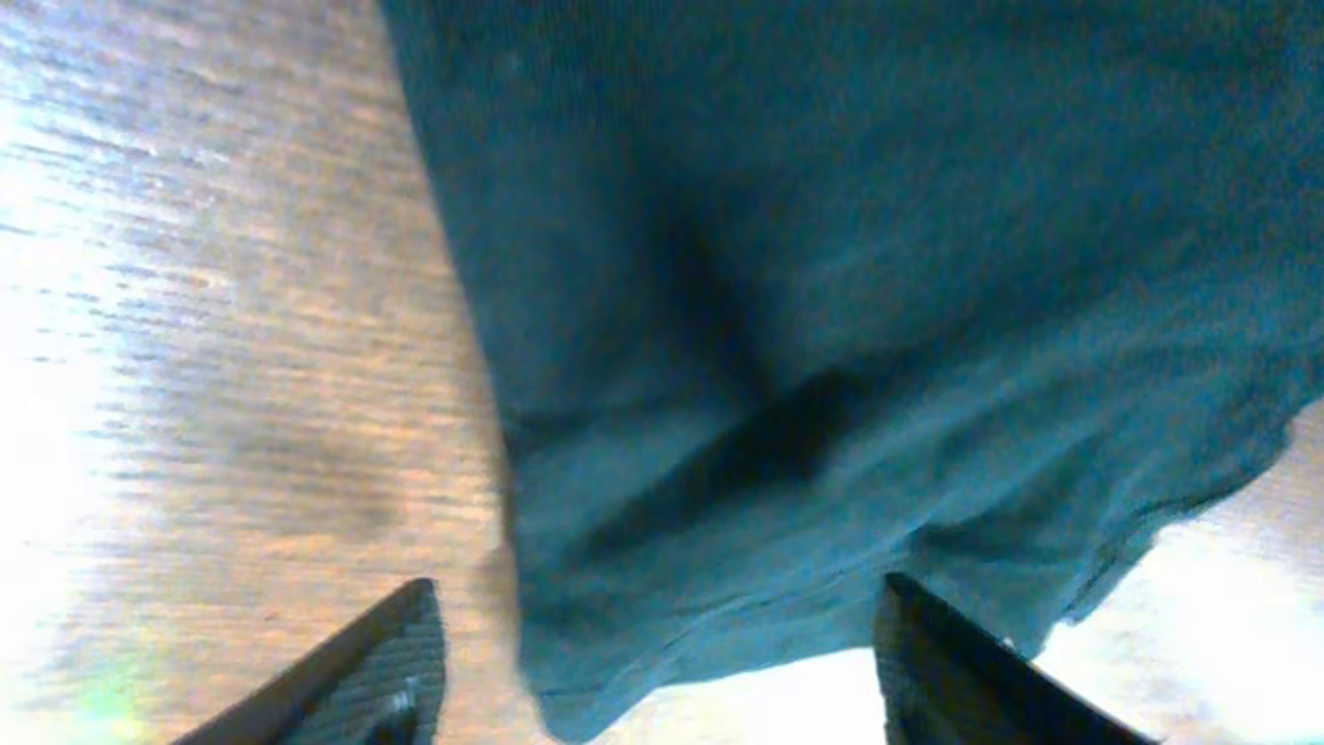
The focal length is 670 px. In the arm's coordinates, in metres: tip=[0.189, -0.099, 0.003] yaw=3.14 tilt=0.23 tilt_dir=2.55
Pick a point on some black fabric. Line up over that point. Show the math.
Black fabric: pixel (884, 247)
Where the gripper would land: (647, 556)
Error right in the image ≈ 0.032 m
Error up in the image ≈ 0.047 m
Image right, in the arm's axes = (cos(yaw), sin(yaw)) = (cos(3.14), sin(3.14)) = (-1.000, 0.002)
Image up, in the arm's axes = (-sin(yaw), cos(yaw)) = (-0.002, -1.000)
Move = error right * image right + error up * image up = 0.032 * (-1.000, 0.002) + 0.047 * (-0.002, -1.000) = (-0.032, -0.047) m
Goal = tip + move = (0.189, -0.099) + (-0.032, -0.047) = (0.157, -0.146) m
Length of the move = sqrt((-0.032)^2 + (-0.047)^2) = 0.057 m
Lined up to begin with (within 0.02 m)? 0.057 >= 0.02, so no
